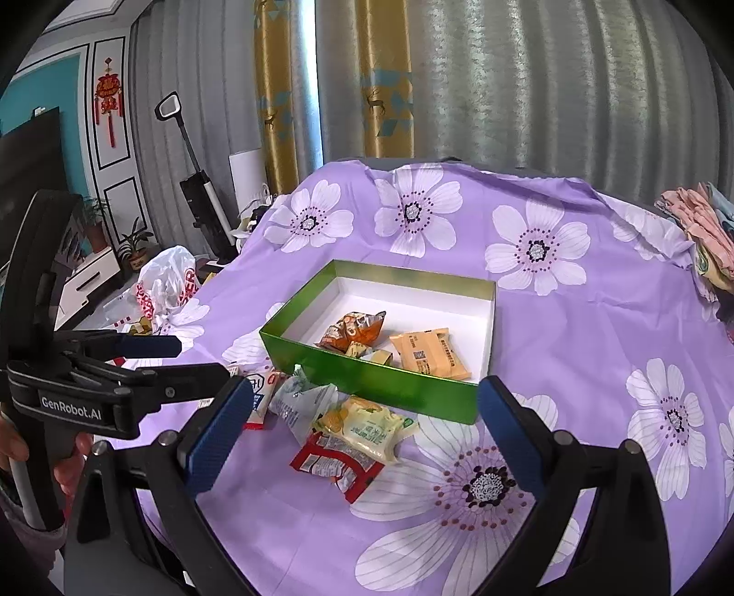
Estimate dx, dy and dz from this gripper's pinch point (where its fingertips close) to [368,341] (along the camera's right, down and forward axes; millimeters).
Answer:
(-1, 18, 239)

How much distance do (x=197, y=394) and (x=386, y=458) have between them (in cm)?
17.9

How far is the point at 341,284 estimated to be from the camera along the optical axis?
1.615 ft

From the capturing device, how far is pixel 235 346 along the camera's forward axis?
0.402m

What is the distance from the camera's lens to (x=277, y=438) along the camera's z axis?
0.893 ft

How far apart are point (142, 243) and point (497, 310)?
251.6 centimetres

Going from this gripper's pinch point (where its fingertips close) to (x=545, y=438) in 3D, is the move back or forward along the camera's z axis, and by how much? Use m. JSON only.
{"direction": "back", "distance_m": 0.065}

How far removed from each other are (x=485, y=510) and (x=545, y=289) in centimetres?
41.7

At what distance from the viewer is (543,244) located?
1.654ft

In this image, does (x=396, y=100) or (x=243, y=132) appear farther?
(x=243, y=132)

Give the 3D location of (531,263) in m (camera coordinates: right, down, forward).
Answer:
(0.340, -0.076, 0.518)

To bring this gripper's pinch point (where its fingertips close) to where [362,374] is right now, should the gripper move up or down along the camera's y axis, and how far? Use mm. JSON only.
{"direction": "down", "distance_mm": 42}

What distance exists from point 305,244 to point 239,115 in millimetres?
1030

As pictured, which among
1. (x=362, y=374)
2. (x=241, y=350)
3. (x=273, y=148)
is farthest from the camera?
(x=273, y=148)

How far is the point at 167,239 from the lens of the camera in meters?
1.855

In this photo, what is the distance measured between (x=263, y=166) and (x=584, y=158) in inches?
52.08

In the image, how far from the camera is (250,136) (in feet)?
3.817

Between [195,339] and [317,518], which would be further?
[195,339]

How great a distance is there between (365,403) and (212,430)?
0.765ft

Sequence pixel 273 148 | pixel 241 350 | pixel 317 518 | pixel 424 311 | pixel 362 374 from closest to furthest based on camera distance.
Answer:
pixel 317 518 < pixel 362 374 < pixel 241 350 < pixel 424 311 < pixel 273 148

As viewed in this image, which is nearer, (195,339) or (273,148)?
(195,339)

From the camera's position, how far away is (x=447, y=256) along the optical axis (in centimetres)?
61.3

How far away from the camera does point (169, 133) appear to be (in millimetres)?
1279

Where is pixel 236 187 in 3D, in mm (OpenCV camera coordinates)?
(-603, -510, 1114)

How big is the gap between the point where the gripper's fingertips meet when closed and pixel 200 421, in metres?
0.079

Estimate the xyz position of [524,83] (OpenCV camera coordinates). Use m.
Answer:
(0.520, -0.722, 0.623)

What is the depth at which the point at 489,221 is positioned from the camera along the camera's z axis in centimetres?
55.4
